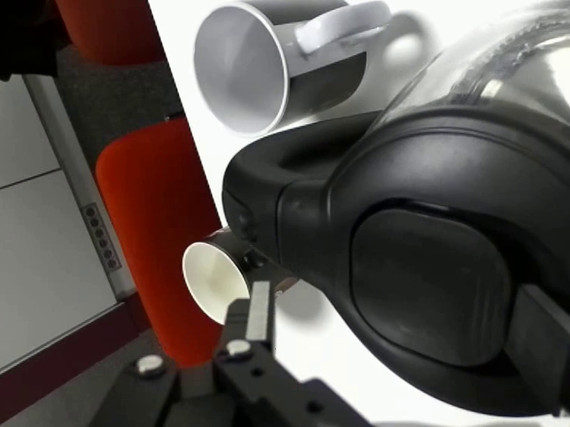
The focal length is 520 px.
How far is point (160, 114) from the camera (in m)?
1.72
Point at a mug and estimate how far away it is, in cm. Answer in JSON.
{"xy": [254, 76], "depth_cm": 39.2}
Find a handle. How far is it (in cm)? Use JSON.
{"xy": [353, 23], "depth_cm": 31.5}
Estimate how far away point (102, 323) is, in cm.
214.5
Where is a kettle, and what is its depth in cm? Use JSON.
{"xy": [555, 167], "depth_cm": 14.5}
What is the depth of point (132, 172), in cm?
65.5
